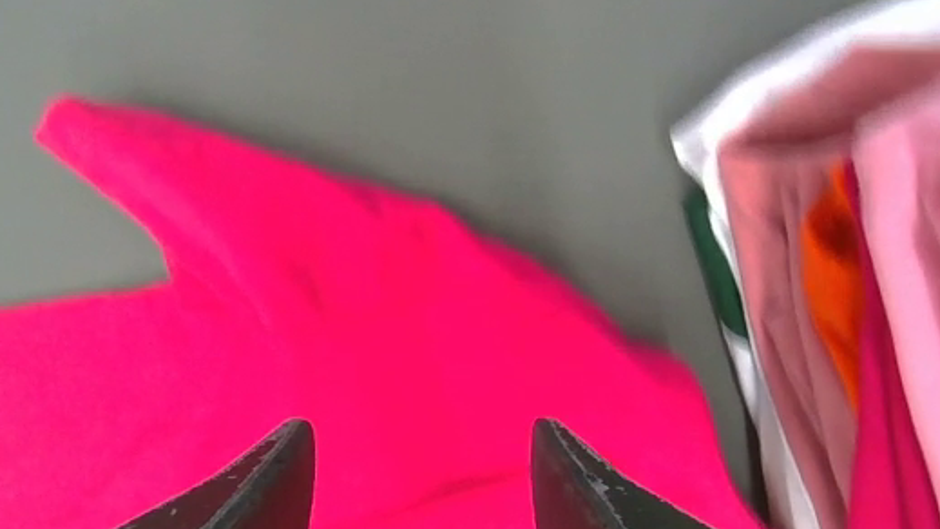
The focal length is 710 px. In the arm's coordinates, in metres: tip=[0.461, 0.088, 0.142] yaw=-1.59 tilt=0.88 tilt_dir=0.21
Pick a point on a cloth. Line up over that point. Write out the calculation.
Cloth: at (335, 301)
Spot straight below the gripper: (507, 383)
Gap right in the image ≈ -0.066 m
Gap up in the image ≈ 0.030 m
Image right, in the arm's axes = (cos(yaw), sin(yaw)) = (cos(-1.59), sin(-1.59)) = (-0.019, -1.000)
Image up, in the arm's axes = (-sin(yaw), cos(yaw)) = (1.000, -0.019)
Move = gap right * image right + gap up * image up = -0.066 * (-0.019, -1.000) + 0.030 * (1.000, -0.019) = (0.031, 0.065) m
New position = tip + move = (0.461, 0.088) + (0.031, 0.065) = (0.492, 0.153) m
Length of the move = sqrt(0.031^2 + 0.065^2) = 0.072 m
Lined up already (within 0.02 m)? 0.072 >= 0.02, so no
